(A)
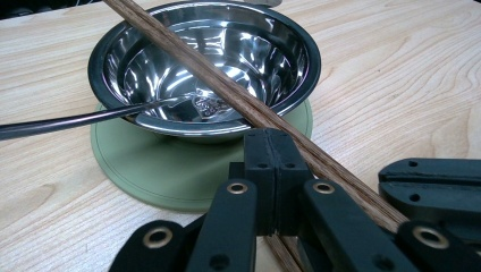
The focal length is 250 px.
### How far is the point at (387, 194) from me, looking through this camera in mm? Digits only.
81

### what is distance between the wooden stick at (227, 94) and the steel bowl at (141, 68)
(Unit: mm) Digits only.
91

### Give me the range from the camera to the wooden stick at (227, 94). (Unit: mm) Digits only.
113

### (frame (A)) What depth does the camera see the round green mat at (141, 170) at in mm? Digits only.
151

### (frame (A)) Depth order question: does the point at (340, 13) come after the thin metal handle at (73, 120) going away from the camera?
yes

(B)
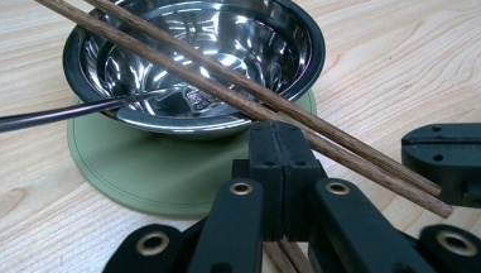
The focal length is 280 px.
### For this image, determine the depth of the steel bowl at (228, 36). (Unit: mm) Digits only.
196

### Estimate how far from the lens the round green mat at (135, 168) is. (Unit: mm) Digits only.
152

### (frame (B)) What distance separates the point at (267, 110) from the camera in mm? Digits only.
105

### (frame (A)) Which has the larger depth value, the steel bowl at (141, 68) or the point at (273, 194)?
steel bowl at (141, 68)

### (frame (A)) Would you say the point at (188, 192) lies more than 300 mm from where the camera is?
no

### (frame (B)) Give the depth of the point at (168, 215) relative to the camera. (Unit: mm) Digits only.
139

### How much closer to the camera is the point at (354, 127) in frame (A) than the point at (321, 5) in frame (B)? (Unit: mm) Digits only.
93

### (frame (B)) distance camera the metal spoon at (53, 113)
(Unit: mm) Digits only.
91

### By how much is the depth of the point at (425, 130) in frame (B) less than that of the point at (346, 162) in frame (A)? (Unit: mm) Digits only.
65

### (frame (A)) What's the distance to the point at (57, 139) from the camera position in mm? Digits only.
168

